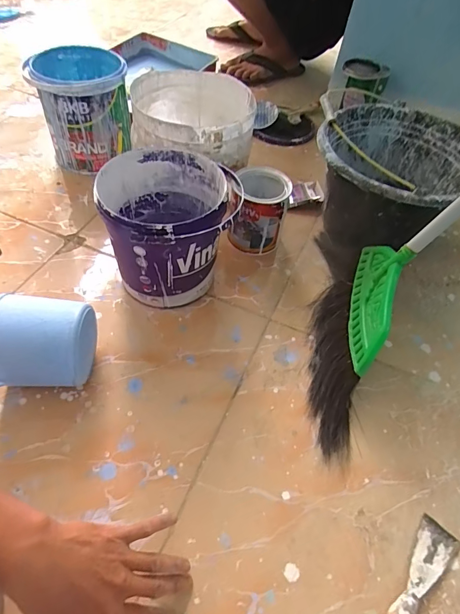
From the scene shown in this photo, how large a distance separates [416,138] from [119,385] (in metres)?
0.726

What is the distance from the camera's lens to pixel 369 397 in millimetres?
566

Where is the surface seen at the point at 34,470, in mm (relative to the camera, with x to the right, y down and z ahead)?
(-245, 204, 481)

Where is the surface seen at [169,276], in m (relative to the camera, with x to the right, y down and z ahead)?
(-0.090, -0.045, 0.573)

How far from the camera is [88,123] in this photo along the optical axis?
0.758m

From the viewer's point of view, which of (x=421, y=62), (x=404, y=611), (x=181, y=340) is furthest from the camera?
(x=421, y=62)

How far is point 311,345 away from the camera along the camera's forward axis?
2.031 feet

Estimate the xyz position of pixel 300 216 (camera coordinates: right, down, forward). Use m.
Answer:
(0.150, -0.192, 0.815)

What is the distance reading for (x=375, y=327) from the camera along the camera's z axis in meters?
0.542

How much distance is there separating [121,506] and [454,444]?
0.452 m

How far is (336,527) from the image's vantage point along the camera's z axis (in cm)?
46.3

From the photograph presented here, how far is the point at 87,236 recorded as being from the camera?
729 millimetres

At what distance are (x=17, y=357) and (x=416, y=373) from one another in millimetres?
570

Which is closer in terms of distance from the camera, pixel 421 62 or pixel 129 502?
pixel 129 502

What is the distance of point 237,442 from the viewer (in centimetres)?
51.6

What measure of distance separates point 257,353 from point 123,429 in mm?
225

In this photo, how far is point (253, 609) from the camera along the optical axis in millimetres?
409

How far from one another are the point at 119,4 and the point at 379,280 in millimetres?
1714

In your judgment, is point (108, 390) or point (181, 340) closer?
point (108, 390)

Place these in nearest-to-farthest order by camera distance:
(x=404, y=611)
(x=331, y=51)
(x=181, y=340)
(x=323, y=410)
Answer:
(x=404, y=611) < (x=323, y=410) < (x=181, y=340) < (x=331, y=51)

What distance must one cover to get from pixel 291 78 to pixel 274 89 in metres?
0.072

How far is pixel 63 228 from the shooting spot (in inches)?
29.11

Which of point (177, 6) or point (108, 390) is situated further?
point (177, 6)
